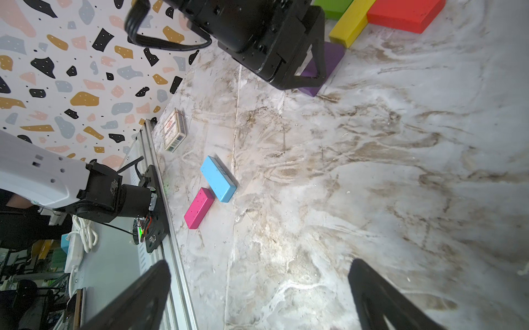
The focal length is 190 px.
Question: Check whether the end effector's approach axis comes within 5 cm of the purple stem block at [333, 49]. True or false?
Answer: False.

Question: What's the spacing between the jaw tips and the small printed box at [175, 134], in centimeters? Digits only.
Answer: 38.6

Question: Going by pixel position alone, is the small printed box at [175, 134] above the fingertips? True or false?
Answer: True.

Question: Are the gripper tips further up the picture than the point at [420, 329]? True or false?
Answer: True.

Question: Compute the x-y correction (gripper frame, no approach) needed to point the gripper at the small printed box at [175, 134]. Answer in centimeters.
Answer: 19.3 left and 4.2 down

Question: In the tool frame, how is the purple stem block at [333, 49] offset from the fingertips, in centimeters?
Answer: 8.6 right, 10.3 up and 19.5 forward

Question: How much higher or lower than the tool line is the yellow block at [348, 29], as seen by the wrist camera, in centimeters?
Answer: 12.3 up

